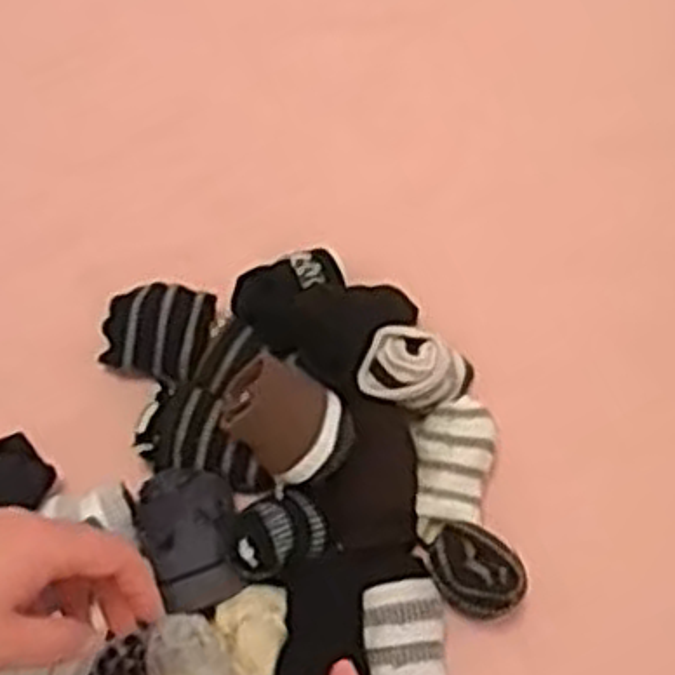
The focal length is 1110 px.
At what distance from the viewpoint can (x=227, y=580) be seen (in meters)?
0.722

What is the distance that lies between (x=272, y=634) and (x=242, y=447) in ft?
0.387

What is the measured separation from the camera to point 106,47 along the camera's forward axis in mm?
885

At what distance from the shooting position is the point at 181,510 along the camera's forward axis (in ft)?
2.352

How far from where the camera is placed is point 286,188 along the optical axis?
85.3 cm

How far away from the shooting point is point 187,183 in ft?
2.795

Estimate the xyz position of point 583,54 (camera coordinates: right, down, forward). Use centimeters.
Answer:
(20.0, -23.0, 88.1)

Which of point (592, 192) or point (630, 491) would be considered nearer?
point (630, 491)

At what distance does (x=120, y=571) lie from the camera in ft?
1.687

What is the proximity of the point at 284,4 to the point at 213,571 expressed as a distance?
1.453ft

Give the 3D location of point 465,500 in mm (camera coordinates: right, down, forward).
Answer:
(82, 104, 721)

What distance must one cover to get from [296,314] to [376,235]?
0.425 ft

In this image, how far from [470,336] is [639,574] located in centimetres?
20.4

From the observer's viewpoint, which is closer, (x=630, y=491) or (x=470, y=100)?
(x=630, y=491)

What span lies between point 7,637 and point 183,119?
0.492 m

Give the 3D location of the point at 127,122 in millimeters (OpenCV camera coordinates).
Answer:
(-165, -170, 869)

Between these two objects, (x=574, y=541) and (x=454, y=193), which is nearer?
(x=574, y=541)

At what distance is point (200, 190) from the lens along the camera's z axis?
33.51 inches

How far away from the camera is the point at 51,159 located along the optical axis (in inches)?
34.29

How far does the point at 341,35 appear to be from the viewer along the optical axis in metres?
0.874

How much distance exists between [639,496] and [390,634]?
20.0 cm
